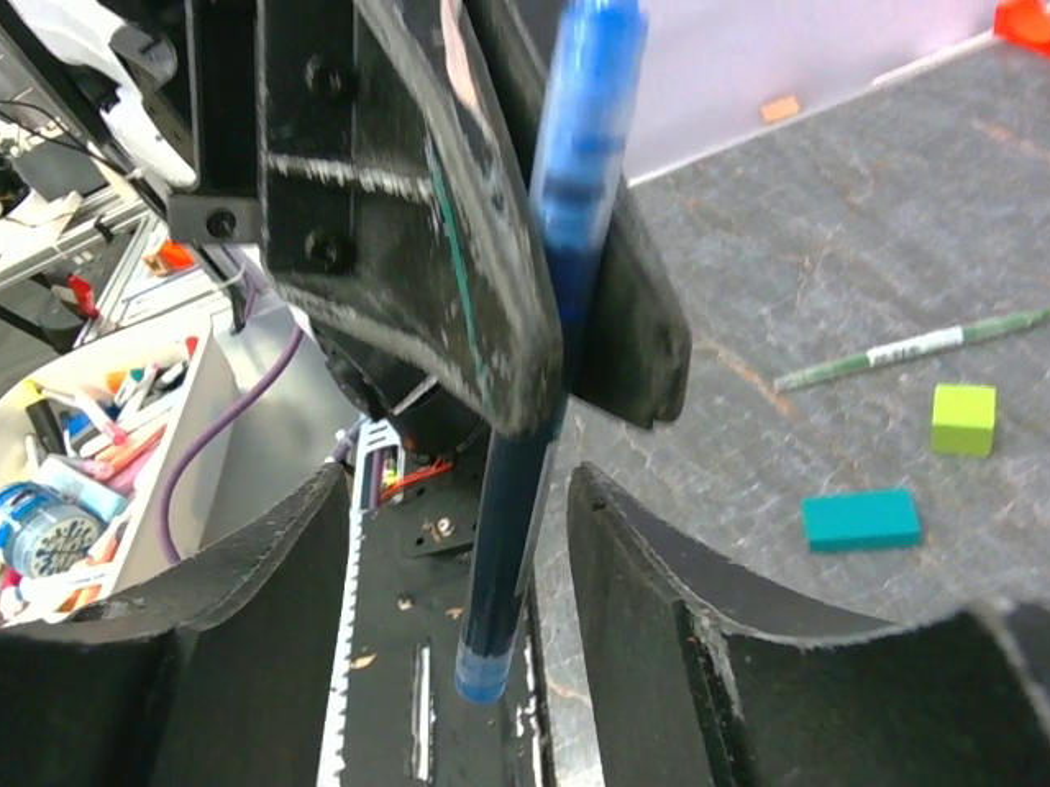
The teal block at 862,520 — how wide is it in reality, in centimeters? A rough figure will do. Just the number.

3

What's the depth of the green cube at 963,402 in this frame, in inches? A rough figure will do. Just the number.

14

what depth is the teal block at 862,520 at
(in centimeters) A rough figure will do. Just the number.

34

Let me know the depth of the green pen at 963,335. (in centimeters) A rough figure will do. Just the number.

39

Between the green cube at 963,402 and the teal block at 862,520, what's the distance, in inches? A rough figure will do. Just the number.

3

